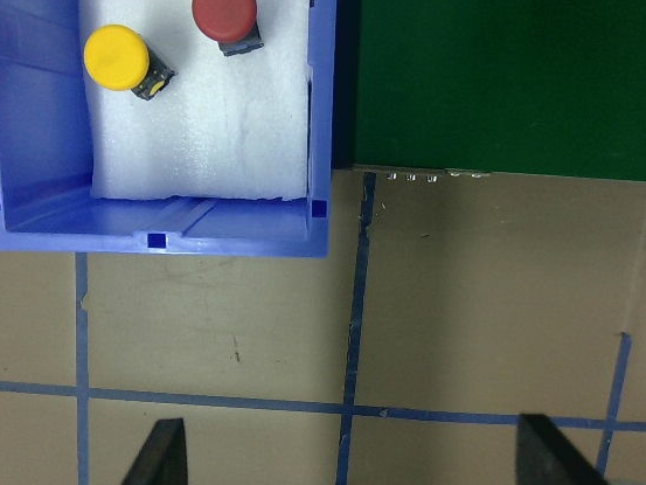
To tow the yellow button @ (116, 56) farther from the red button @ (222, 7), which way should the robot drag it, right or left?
left
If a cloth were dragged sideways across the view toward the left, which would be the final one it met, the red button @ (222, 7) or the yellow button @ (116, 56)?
the yellow button
